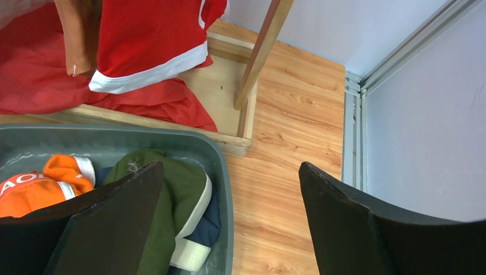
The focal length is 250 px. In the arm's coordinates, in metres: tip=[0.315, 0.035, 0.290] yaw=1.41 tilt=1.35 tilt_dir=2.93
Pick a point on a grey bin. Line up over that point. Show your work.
Grey bin: pixel (31, 141)
Spot straight below the gripper: (197, 223)
Offset right in the image ~ -0.250 m
Offset up in the image ~ 0.105 m
Image right, in the arm's axes = (cos(yaw), sin(yaw)) = (cos(1.41), sin(1.41)) = (0.160, 0.987)
Image up, in the arm's axes = (-sin(yaw), cos(yaw)) = (-0.987, 0.160)
Move = offset right * image right + offset up * image up = -0.250 * (0.160, 0.987) + 0.105 * (-0.987, 0.160) = (-0.144, -0.230) m
Goal = tip + move = (0.315, 0.035) + (-0.144, -0.230) = (0.171, -0.195) m
Distance to move = sqrt((-0.144)**2 + (-0.230)**2) = 0.271 m
Lined up already (within 0.02 m)? 0.271 >= 0.02, so no
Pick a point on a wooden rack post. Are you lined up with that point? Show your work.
Wooden rack post: pixel (274, 17)
Spot straight below the gripper: (197, 223)
Offset right in the image ~ 0.058 m
Offset up in the image ~ 0.215 m
Image right, in the arm's axes = (cos(yaw), sin(yaw)) = (cos(1.41), sin(1.41)) = (0.160, 0.987)
Image up, in the arm's axes = (-sin(yaw), cos(yaw)) = (-0.987, 0.160)
Move = offset right * image right + offset up * image up = 0.058 * (0.160, 0.987) + 0.215 * (-0.987, 0.160) = (-0.203, 0.092) m
Goal = tip + move = (0.315, 0.035) + (-0.203, 0.092) = (0.112, 0.127) m
Distance to move = sqrt((-0.203)**2 + 0.092**2) = 0.223 m
Lined up (within 0.02 m)? 0.223 >= 0.02, so no
